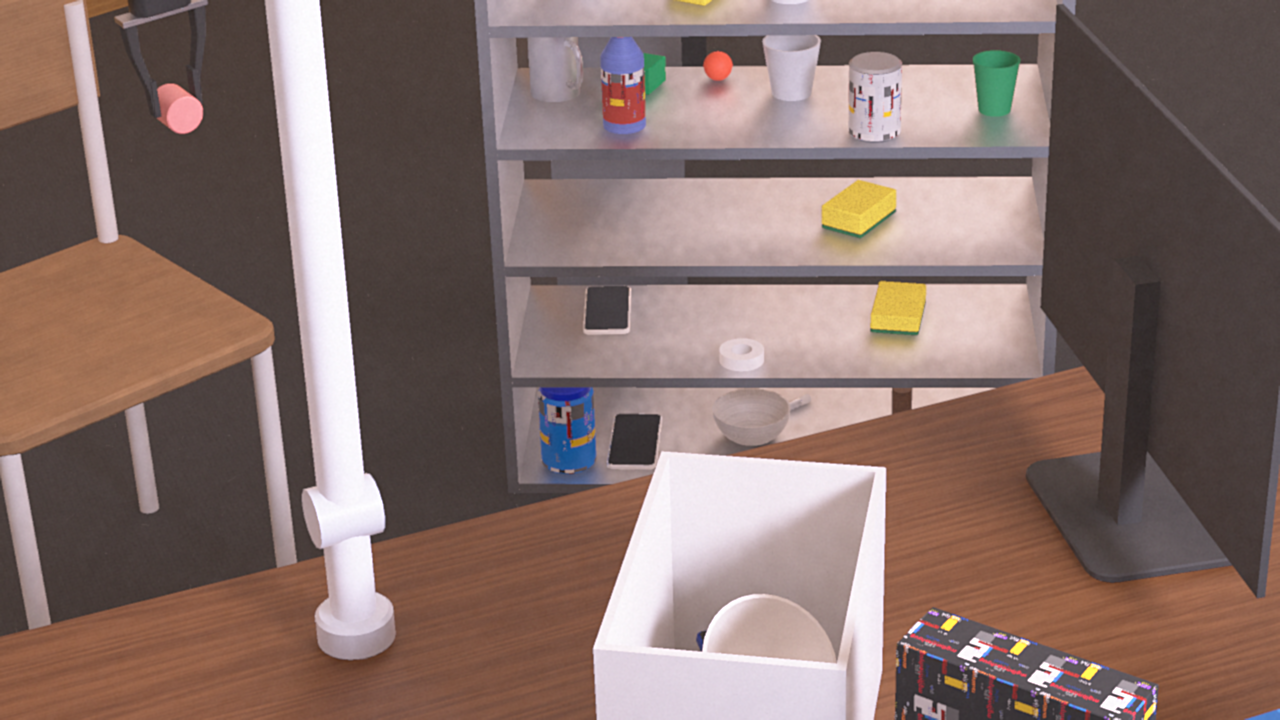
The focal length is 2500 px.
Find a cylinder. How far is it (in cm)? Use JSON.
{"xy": [179, 109], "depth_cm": 253.9}
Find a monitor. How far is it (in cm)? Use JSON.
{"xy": [1158, 331], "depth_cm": 237.6}
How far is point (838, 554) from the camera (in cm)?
223.6
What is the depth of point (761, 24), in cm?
341.4
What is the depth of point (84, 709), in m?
2.29
